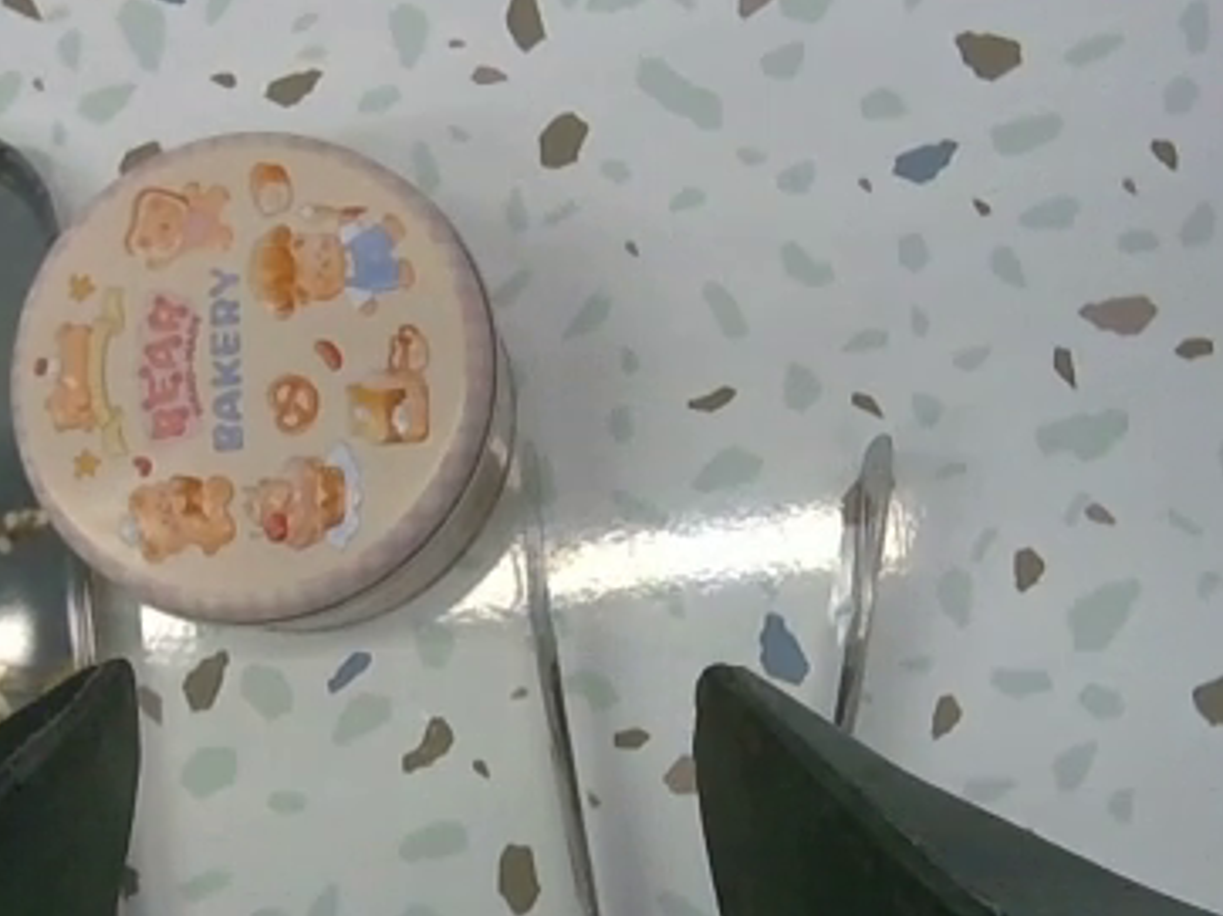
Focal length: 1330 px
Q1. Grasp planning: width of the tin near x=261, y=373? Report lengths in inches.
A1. 5.3 inches

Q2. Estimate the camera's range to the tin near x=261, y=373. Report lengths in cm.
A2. 35.0 centimeters

